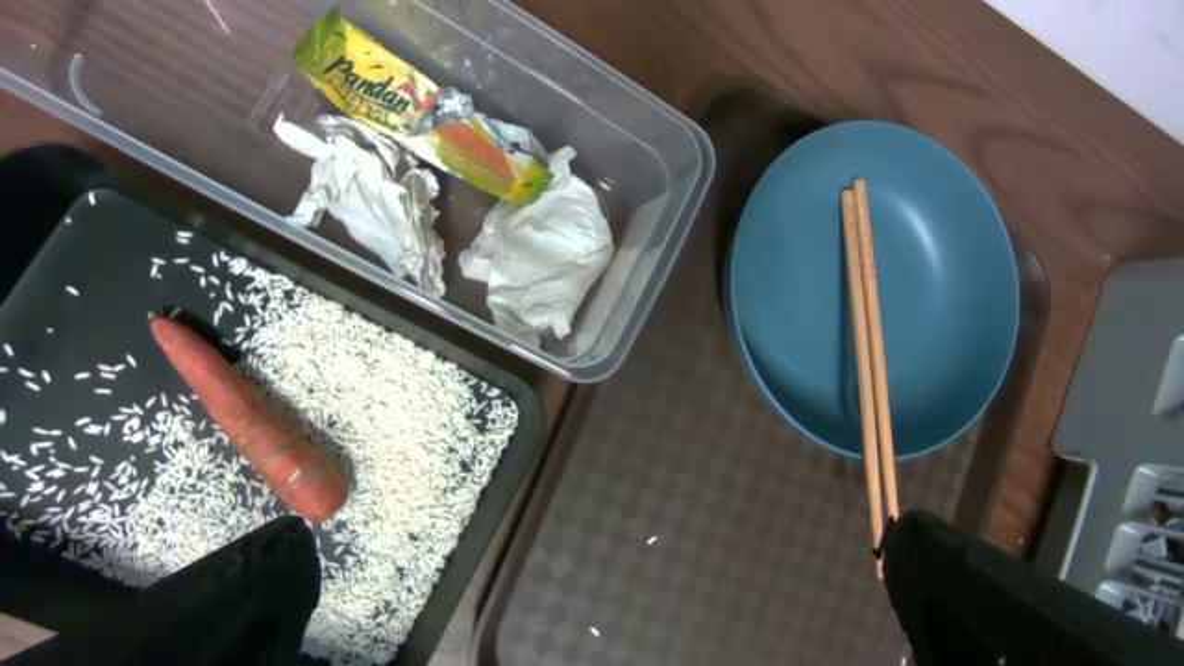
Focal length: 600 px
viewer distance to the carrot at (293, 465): 12 inches
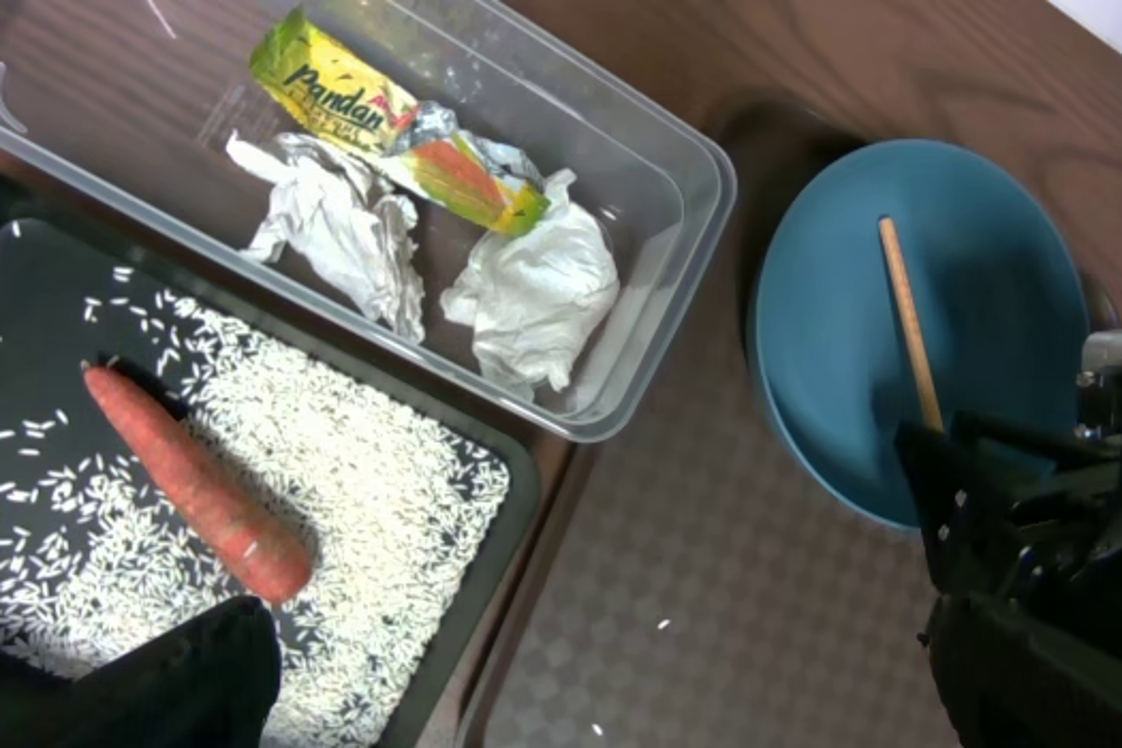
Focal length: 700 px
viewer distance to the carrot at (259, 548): 12 inches
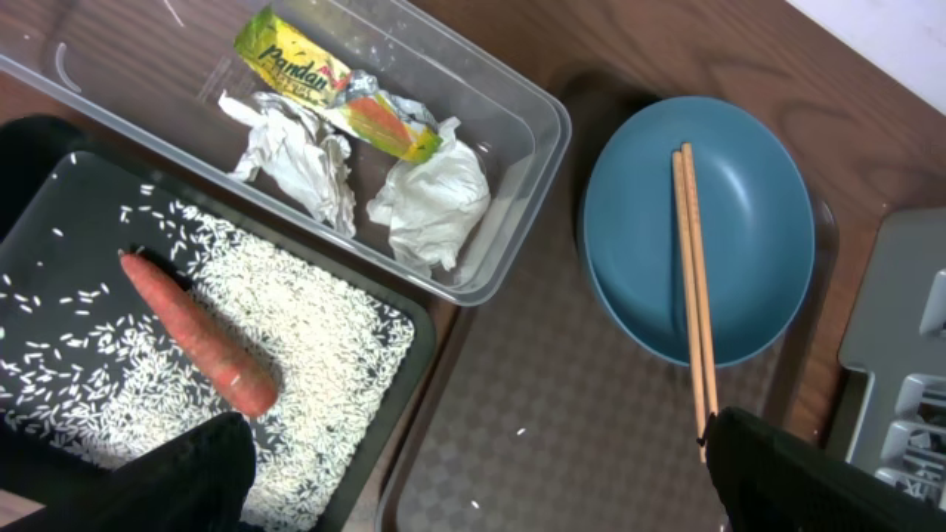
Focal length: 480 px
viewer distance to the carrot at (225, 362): 11 inches
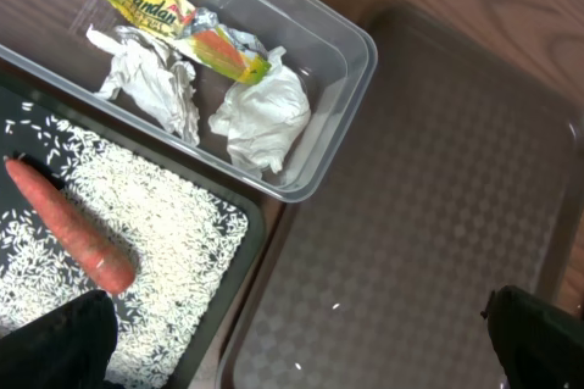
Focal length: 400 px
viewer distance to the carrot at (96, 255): 11 inches
